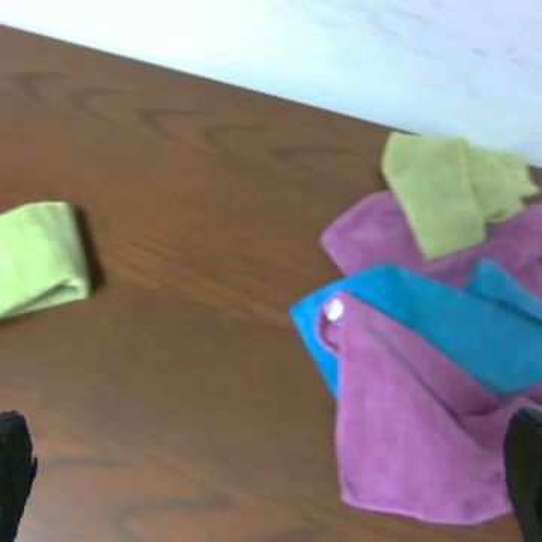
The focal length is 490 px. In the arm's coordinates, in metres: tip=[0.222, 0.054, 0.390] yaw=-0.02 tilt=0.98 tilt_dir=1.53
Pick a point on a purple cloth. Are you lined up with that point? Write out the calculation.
Purple cloth: at (420, 420)
Going straight down, the gripper lands at: (242, 540)
Gap right in the image ≈ 0.165 m
Gap up in the image ≈ 0.099 m
Image right, in the arm's axes = (cos(yaw), sin(yaw)) = (cos(-0.02), sin(-0.02)) = (1.000, -0.020)
Image up, in the arm's axes = (-sin(yaw), cos(yaw)) = (0.020, 1.000)
Move = gap right × image right + gap up × image up = 0.165 × (1.000, -0.020) + 0.099 × (0.020, 1.000) = (0.167, 0.096) m
Target = tip + move = (0.222, 0.054) + (0.167, 0.096) = (0.389, 0.150) m
Distance to move = √(0.167² + 0.096²) = 0.193 m
Lined up (within 0.02 m)? 0.193 ≥ 0.02, so no
